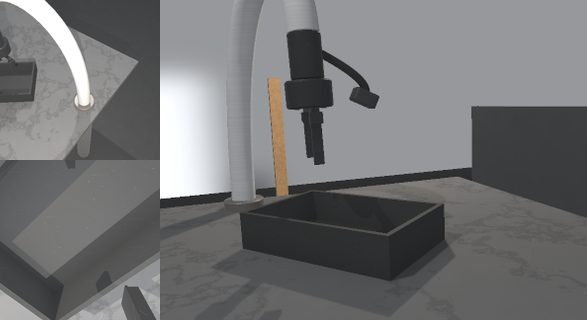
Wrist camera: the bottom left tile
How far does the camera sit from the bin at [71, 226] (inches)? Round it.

In this image, the depth of the bin at [71, 226] is roughly 9 inches.

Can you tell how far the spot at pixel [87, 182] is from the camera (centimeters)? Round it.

The spot at pixel [87, 182] lies at roughly 22 centimeters from the camera.

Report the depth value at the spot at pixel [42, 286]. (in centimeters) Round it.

Looking through the camera, the spot at pixel [42, 286] is about 26 centimeters away.

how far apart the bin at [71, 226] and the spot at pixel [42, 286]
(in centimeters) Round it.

The actual distance between the bin at [71, 226] and the spot at pixel [42, 286] is close to 10 centimeters.

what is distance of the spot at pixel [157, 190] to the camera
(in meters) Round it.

Measured from the camera, the spot at pixel [157, 190] is 0.23 meters away.

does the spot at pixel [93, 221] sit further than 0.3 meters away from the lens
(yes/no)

no

